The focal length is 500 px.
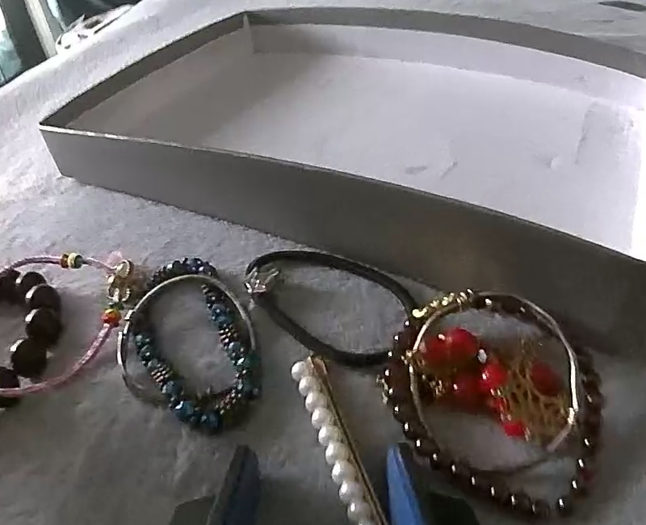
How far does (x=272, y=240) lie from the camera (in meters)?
0.187

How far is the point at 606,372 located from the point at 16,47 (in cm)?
234.8

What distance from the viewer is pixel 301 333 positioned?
14.9 centimetres

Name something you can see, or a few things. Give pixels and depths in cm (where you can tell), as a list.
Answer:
- pearl bar clip [337,450]: 11.4 cm
- blue bead bracelet [195,357]
- black cord [333,312]

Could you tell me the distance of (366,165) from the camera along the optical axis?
216 mm

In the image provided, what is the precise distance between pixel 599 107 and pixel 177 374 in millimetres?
250

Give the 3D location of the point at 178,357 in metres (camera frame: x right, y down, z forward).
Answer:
(-0.046, 0.029, 0.150)

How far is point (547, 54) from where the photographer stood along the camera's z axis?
0.250 m

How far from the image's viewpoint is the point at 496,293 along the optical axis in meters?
0.135

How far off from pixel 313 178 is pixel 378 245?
0.029m

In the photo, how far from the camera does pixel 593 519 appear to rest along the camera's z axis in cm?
9.4

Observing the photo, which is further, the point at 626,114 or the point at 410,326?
the point at 626,114

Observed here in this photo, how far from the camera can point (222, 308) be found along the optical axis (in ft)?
0.519

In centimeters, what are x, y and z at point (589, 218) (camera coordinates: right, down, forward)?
(10.3, -2.0, 17.4)

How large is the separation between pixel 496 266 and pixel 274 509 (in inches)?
3.46

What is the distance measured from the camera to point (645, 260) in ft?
0.345

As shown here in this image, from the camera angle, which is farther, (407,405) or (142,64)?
(142,64)

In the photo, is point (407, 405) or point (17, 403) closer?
point (407, 405)
